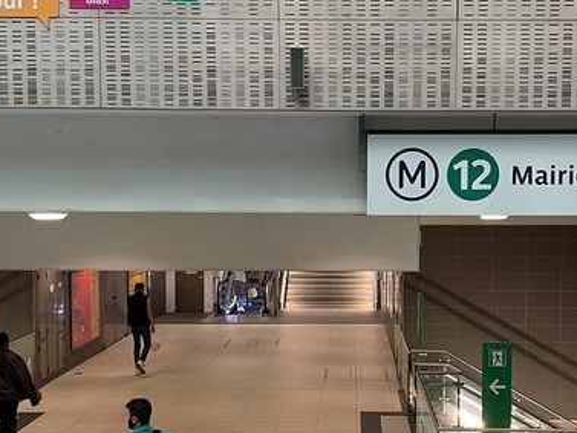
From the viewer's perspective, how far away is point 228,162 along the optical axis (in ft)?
19.6

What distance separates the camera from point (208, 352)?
59.6 ft

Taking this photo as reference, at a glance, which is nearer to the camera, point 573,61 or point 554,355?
point 573,61

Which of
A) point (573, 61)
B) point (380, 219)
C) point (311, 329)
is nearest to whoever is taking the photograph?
point (573, 61)

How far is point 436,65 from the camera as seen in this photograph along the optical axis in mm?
5675

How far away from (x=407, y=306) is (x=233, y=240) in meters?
6.38

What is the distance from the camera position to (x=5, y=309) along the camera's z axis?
47.5 feet

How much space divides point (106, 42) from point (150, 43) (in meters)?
0.26

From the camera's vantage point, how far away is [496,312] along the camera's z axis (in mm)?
13126

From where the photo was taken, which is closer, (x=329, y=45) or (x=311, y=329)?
(x=329, y=45)

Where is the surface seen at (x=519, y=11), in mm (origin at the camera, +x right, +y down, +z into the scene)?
(1375, -1214, 5660)

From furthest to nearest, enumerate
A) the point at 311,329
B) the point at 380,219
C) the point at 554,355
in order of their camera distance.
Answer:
the point at 311,329
the point at 554,355
the point at 380,219

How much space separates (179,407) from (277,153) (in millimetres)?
7516

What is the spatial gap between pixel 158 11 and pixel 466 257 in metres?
8.27

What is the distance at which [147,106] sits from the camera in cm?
576

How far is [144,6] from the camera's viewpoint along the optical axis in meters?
5.81

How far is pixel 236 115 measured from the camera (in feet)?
19.5

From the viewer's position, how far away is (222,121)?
598 centimetres

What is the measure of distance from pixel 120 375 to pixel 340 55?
10.9m

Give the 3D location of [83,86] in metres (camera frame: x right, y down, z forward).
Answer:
(-1.20, -0.76, 5.77)

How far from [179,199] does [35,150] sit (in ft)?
3.08

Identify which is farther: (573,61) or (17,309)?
(17,309)

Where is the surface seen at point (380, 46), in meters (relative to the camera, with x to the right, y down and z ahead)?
(0.55, -1.00, 5.70)
